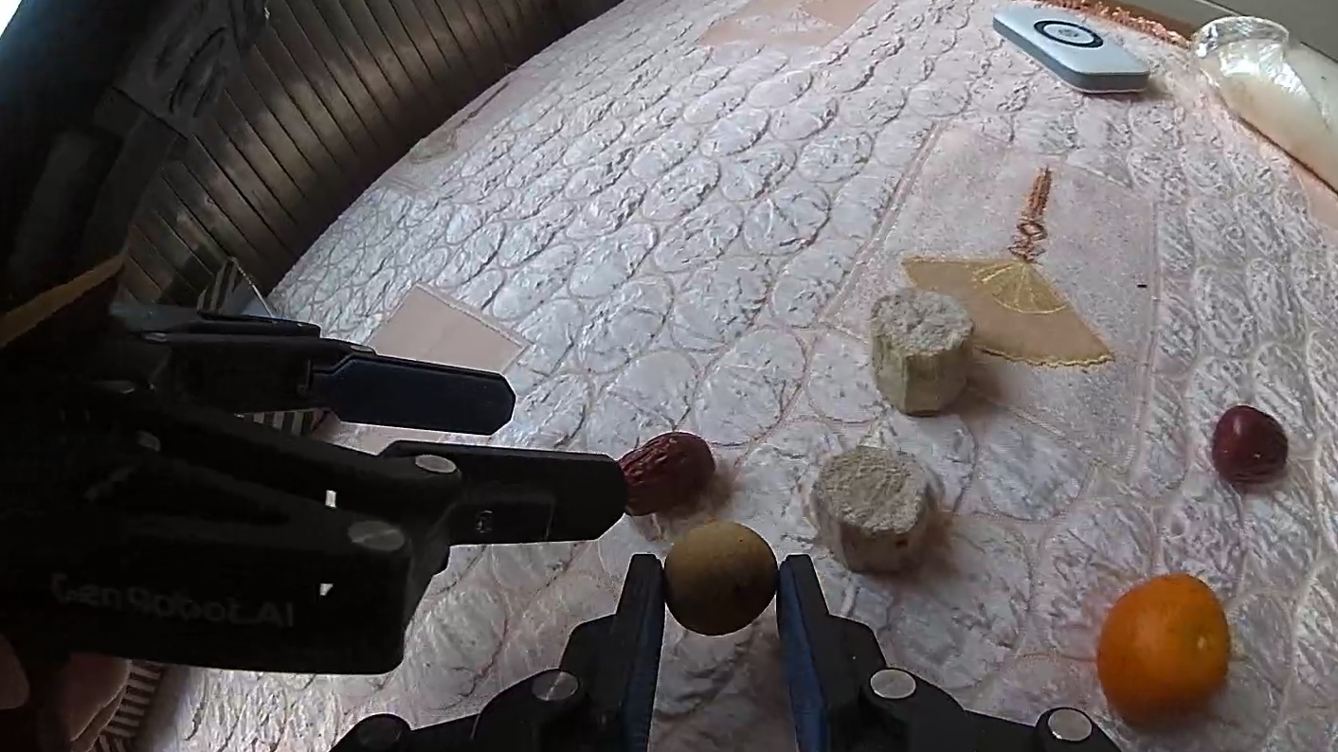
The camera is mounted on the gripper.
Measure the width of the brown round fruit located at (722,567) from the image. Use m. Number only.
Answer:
0.023
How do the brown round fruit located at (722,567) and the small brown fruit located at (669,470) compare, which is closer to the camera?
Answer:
brown round fruit
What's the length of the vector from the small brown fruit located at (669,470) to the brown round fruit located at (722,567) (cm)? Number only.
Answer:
4.4
